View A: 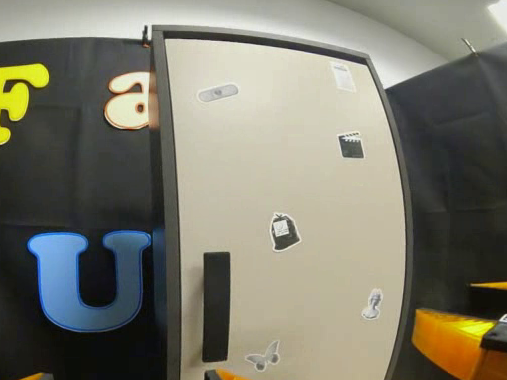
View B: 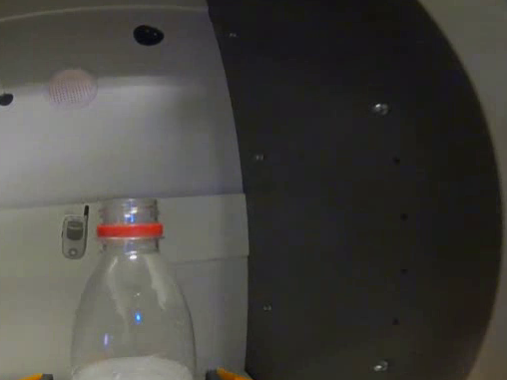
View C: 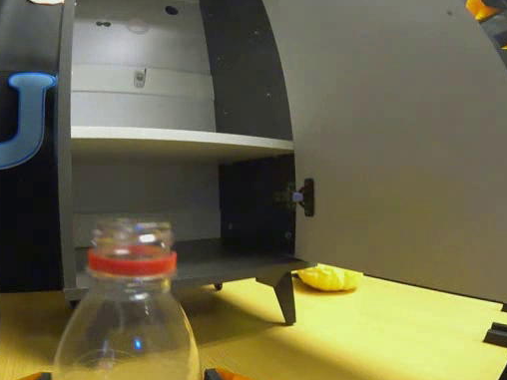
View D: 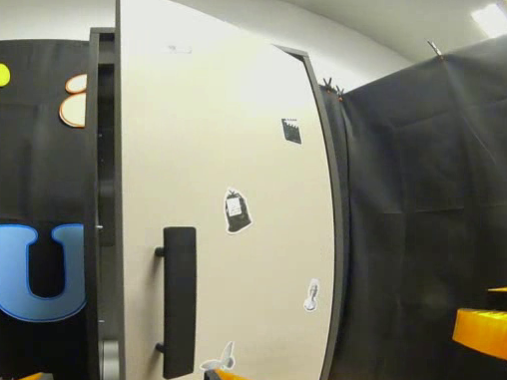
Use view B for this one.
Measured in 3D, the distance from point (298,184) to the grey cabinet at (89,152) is 20.8 centimetres.
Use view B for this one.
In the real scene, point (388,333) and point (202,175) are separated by 25.6 centimetres, point to point.
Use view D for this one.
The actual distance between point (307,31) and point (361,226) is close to 102.5 centimetres.
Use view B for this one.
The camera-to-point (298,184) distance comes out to 25.2 centimetres.
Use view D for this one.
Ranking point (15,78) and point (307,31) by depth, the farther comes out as point (307,31).
